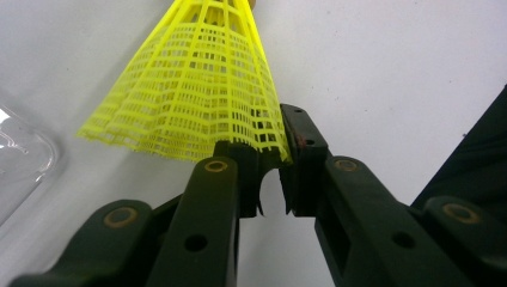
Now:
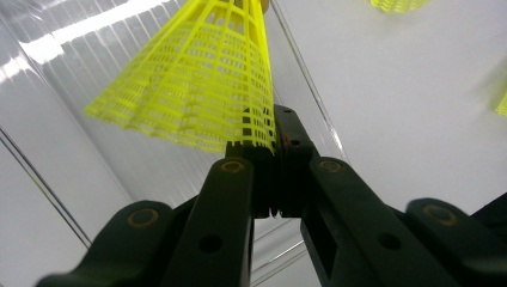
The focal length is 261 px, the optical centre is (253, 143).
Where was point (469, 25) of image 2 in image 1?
out of view
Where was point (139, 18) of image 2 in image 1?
out of view
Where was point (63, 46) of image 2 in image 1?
out of view
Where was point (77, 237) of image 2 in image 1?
out of view
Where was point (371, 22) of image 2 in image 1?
out of view
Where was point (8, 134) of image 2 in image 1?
out of view
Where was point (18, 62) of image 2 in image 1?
out of view
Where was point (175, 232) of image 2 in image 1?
on the gripper
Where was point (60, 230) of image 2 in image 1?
out of view
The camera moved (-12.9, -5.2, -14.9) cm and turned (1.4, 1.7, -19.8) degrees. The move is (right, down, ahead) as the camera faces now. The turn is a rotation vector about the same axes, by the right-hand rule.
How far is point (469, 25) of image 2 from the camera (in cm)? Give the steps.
In image 1: out of view, so can't triangulate
Depth by eye: about 25.3 cm
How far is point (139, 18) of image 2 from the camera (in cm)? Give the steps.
In image 1: out of view, so can't triangulate
Depth by eye: about 19.5 cm
